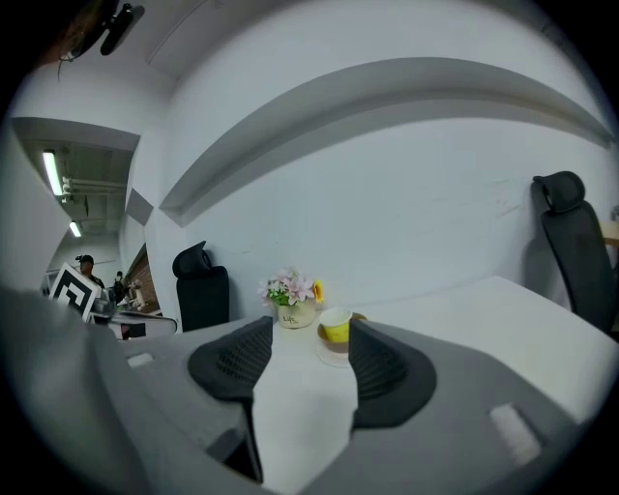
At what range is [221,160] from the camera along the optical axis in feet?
1.81

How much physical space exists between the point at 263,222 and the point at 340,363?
1.736 feet

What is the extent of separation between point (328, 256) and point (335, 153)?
0.36 meters

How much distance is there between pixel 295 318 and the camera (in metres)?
0.42

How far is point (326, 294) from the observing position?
1.669 ft

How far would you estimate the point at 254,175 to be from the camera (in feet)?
1.85

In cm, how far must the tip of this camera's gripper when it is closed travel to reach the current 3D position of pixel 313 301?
36.7

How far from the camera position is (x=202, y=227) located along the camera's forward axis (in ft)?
2.37

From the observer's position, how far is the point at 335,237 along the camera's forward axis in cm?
47.9

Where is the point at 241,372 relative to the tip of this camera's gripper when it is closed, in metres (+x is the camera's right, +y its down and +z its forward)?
(-0.029, 0.012, -0.050)

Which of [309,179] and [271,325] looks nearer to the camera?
[271,325]

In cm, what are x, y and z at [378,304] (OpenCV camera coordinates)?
(22.5, 19.3, 44.3)

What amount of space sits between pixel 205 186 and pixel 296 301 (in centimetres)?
79.6

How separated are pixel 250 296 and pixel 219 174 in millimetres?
636

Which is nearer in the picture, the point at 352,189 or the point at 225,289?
the point at 352,189

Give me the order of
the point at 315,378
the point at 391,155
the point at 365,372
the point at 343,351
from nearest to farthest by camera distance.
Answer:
the point at 365,372
the point at 315,378
the point at 343,351
the point at 391,155

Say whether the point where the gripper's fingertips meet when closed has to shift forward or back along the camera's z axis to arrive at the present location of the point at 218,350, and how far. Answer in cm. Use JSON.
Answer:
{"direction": "back", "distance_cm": 6.2}

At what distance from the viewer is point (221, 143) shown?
0.45 metres

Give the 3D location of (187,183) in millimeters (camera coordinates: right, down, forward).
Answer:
(-650, -331, 596)

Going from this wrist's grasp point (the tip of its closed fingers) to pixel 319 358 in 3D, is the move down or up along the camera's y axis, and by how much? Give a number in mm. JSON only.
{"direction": "down", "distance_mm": 198}

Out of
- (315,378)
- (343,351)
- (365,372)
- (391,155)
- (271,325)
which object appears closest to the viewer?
(365,372)

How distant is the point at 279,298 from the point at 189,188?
78.9 cm

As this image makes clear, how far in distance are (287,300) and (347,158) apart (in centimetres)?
49.1

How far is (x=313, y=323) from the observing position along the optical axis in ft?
1.43

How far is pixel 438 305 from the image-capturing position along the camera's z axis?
0.31m

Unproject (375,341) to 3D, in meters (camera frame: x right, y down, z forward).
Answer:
(0.034, 0.050, 0.065)

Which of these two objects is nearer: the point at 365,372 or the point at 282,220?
the point at 365,372
